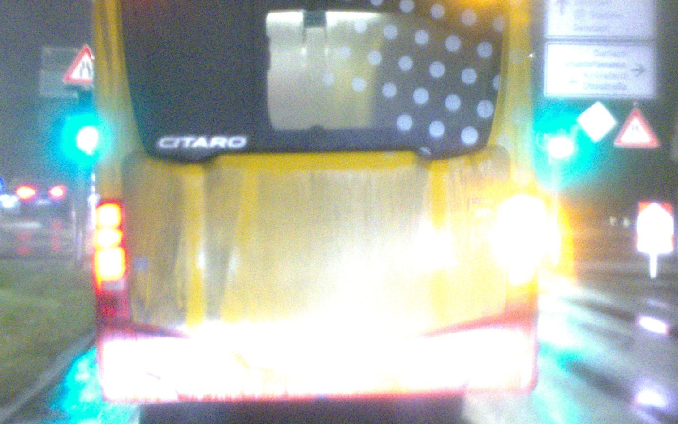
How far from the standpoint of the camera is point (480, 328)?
323 inches

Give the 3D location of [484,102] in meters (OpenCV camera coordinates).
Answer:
(0.78, -0.59, 8.25)

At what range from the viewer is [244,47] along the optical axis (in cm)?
806

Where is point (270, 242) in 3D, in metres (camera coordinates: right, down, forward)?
(-0.36, 0.16, 8.10)

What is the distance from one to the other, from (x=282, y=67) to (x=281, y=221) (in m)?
0.81

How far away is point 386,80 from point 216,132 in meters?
0.94

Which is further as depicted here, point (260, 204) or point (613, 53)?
point (613, 53)

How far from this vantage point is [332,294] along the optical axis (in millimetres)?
8109

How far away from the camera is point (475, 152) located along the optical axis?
8.19 m

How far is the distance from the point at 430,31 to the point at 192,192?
1514mm

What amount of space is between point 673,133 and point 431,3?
2333cm

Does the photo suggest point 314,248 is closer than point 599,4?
Yes

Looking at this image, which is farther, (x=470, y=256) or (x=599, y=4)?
(x=599, y=4)

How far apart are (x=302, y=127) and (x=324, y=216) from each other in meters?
0.47

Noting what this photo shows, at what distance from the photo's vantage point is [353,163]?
8.11m

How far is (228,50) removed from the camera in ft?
26.6

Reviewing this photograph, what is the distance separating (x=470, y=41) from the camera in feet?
26.9

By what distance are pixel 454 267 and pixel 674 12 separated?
23730 millimetres

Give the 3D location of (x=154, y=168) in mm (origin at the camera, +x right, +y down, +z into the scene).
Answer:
(-970, -225, 8075)

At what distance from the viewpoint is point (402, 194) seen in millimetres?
8128

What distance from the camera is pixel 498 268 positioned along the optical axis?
8.18m
